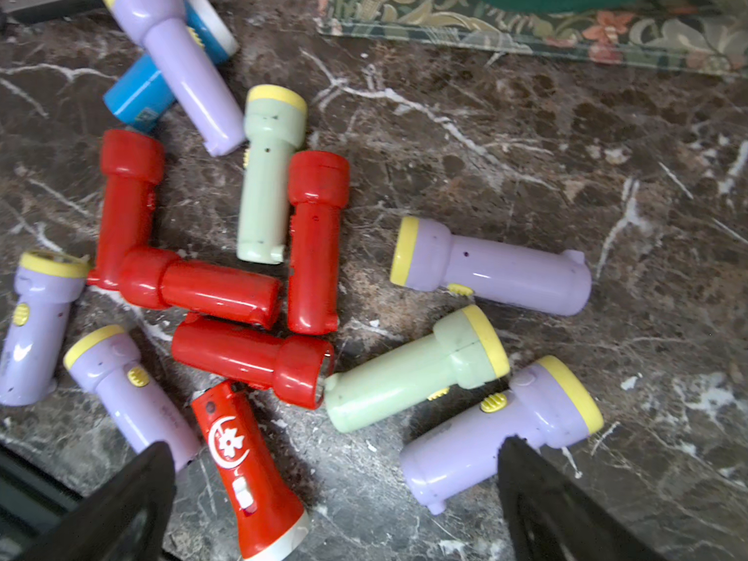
[request] Scanning the picture left to right like English text, which would you reach first, the red flashlight located at 272,516 or the pale green flashlight located at 459,356?
Options: the pale green flashlight | the red flashlight
[reply] the red flashlight
[request] Which way, leftward or rightward in the camera's view, must the red flashlight located at 272,516 be slid to knock into the lilac flashlight located at 548,412?
Options: rightward | leftward
[reply] rightward
[request] For the quickest grab of the lilac flashlight located at 548,412, should the gripper parked at the left or right edge of the picture be used?
Options: left | right
[reply] right
[request] Suppose the picture is drawn on a screen starting at its top row. Which shows up first, the lilac flashlight located at 548,412 or the red flashlight located at 272,516?
Options: the red flashlight | the lilac flashlight
[reply] the lilac flashlight
